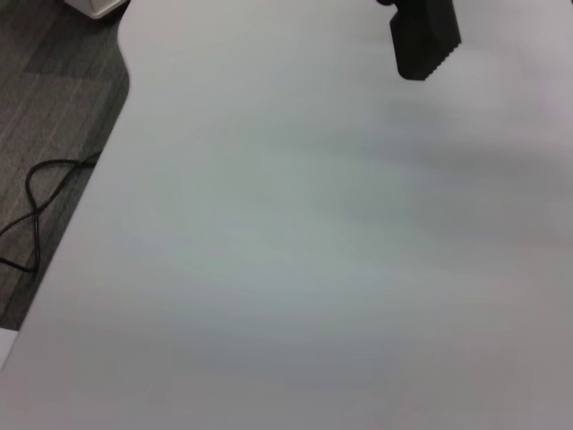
the point at 35,90 depth beyond the point at 411,167 (meters) = 1.096
farther of the point at 270,331 and the point at 549,183 = point at 549,183
the point at 51,134 distance from lens (meters) = 1.281
